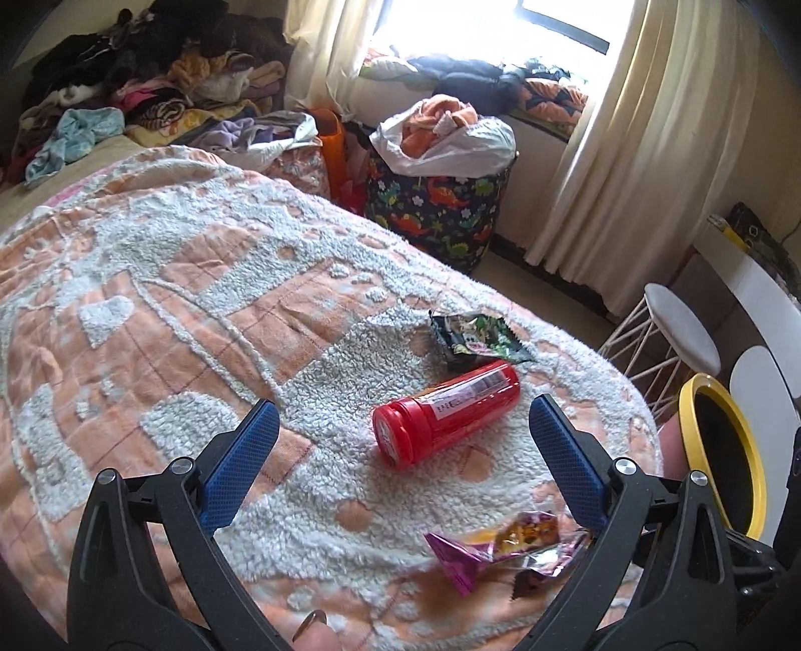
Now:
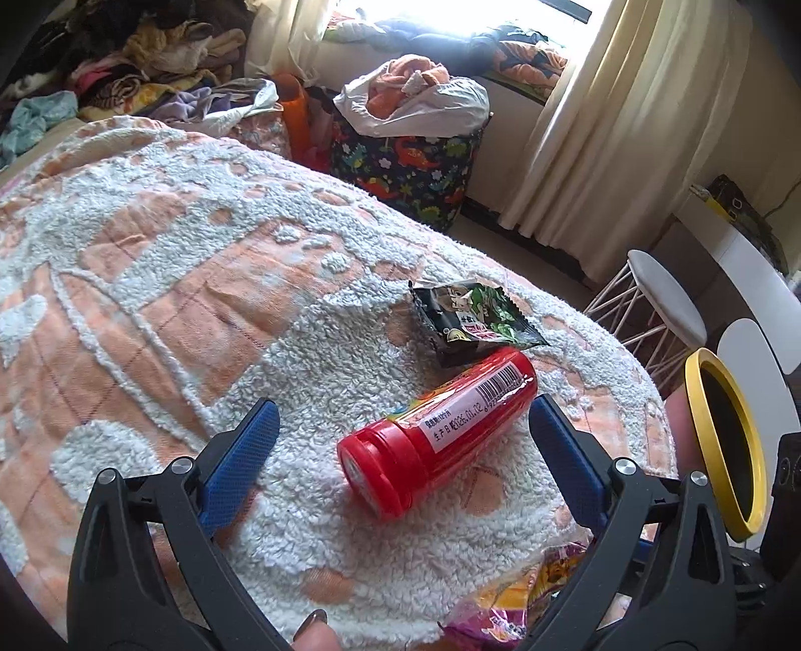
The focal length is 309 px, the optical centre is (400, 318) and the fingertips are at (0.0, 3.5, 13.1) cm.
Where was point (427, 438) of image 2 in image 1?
[433, 411]
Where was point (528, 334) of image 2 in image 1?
[520, 353]
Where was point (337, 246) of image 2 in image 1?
[377, 282]
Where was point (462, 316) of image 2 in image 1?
[467, 337]
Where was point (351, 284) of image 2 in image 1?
[387, 310]
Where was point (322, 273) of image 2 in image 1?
[366, 301]
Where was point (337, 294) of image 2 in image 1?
[377, 316]
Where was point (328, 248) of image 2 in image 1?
[370, 283]
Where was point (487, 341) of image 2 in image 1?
[484, 355]
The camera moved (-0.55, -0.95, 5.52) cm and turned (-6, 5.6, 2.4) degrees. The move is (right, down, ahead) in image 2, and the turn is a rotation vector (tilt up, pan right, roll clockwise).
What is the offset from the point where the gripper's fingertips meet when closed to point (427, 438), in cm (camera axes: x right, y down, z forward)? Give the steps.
In image 1: (433, 411)
Lens distortion: small
Corrected for the turn = (433, 411) rotated by (6, -5.6, -2.4) degrees = (405, 375)
Disparity in y = 375 − 438 = -63 px
Pixels from centre = 375 − 318 = 57 px
Depth = (focal length × move down − pixels from centre × move ahead) ÷ disparity = (309 × (-0.95) − 57 × 5.52) ÷ (-63) = (-293.55 − 314.64) ÷ (-63) = -608.19 ÷ (-63) = 9.7 cm
Right of the camera ≈ 0.9 cm
Down from the camera ≈ 4.0 cm
From the fingertips = (right, down, depth) − fingertips = (0.9, 4.0, 9.7) − (0.0, 3.5, 13.1) = (0.9, 0.5, -3.4) cm
Between the fingers? maybe
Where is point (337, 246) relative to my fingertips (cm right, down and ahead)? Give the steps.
In image 1: (377, 282)
Lens distortion: small
Corrected for the turn = (377, 282) rotated by (6, -5.6, -2.4) degrees = (343, 250)
Disparity in x = 343 − 337 = 6 px, too small to triangulate
Estimated depth ≈ 16.3 cm
Right of the camera = (x − centre x) × depth ÷ focal length = (337 − 400) × 16.3 ÷ 309 = -3.3 cm
Down from the camera = (y − centre y) × depth ÷ focal length = (246 − 318) × 16.3 ÷ 309 = -3.8 cm
From the fingertips = (right, down, depth) − fingertips = (-3.3, -3.8, 16.3) − (0.0, 3.5, 13.1) = (-3.3, -7.3, 3.2) cm
Between the fingers? no
